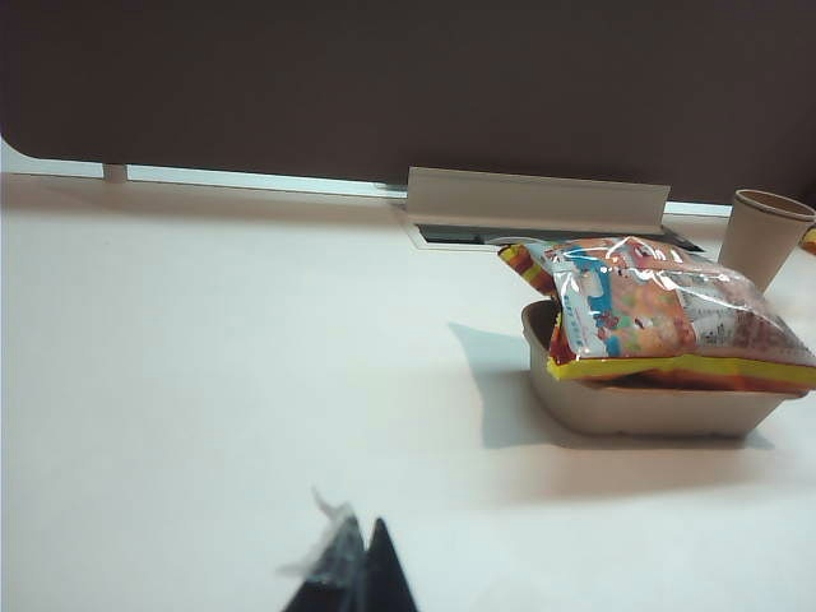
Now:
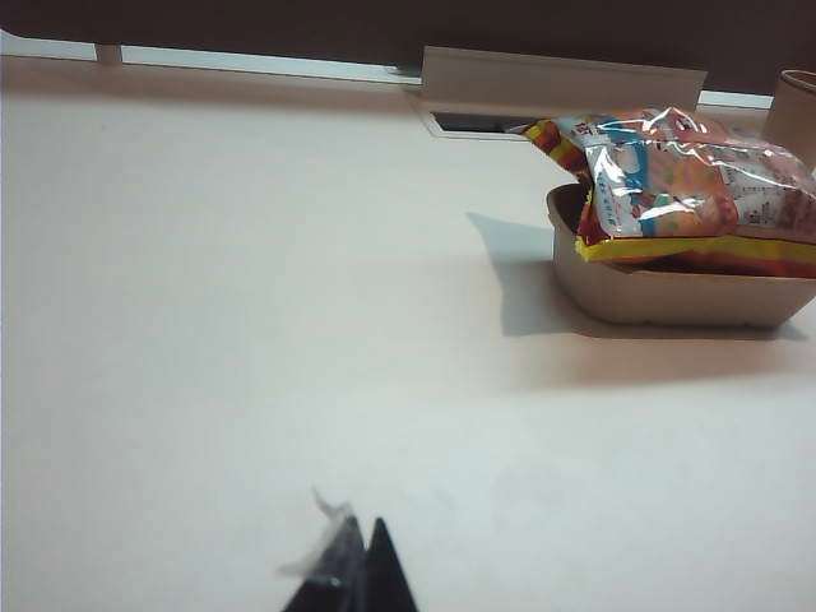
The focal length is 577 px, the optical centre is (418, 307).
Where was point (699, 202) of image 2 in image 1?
[659, 324]
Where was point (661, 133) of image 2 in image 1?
[621, 260]
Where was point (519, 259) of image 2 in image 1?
[498, 369]
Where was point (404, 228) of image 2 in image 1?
[389, 340]
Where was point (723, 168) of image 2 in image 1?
[680, 292]
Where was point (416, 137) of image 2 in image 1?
[401, 249]
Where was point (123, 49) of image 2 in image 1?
[129, 168]
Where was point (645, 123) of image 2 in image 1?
[607, 250]
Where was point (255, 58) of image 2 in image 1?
[252, 176]
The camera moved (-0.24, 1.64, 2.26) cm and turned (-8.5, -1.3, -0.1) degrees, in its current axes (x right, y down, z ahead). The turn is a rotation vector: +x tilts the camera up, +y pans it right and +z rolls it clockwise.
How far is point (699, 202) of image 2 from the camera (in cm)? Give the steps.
Same point in image 1: (659, 324)
Lens distortion: small
With the camera's turn undone = (659, 324) rotated by (8.5, 1.3, 0.1) degrees = (676, 238)
Parallax in y = 238 - 202 = 36 px
Pixels from centre = 238 - 307 = -69 px
Depth = (focal length * move down - pixels from centre * move ahead) / parallax = (577 * 1.64 - (-69) * 2.26) / 36 = (946.28 - (-155.94)) / 36 = 1102.22 / 36 = 30.6 cm
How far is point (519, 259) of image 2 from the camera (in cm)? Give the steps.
Same point in image 1: (498, 369)
Lens distortion: small
With the camera's turn undone = (498, 369) rotated by (8.5, 1.3, 0.1) degrees = (511, 283)
Parallax in y = 283 - 259 = 24 px
Pixels from centre = 283 - 307 = -24 px
Depth = (focal length * move down - pixels from centre * move ahead) / parallax = (577 * 1.64 - (-24) * 2.26) / 24 = (946.28 - (-54.24)) / 24 = 1000.52 / 24 = 41.7 cm
